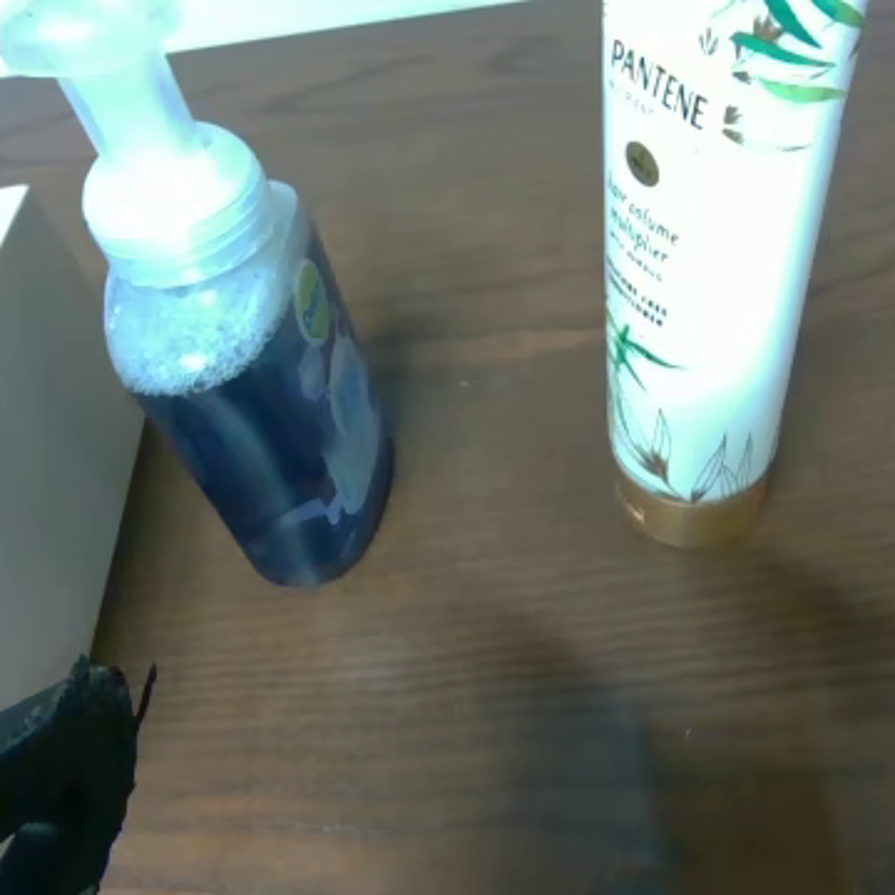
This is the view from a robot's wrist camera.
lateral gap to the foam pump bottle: Left: 7cm
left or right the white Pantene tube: Right
